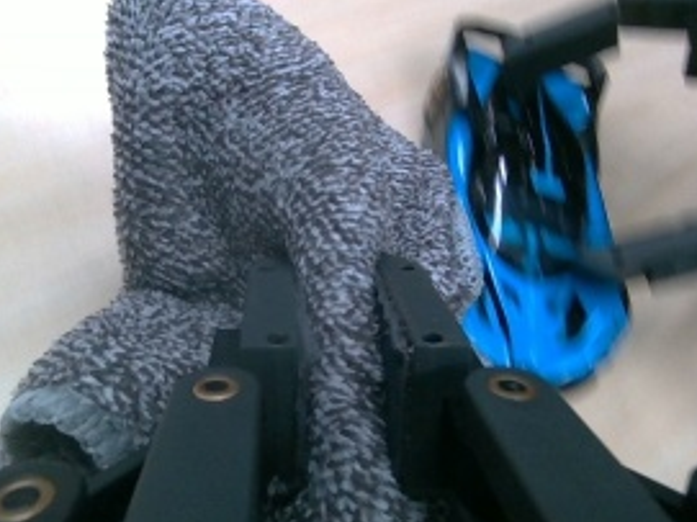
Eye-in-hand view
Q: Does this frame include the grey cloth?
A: Yes.
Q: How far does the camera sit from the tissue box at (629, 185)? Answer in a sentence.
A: This photo doesn't show any tissue box.
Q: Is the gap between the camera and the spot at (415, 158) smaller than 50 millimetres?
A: No.
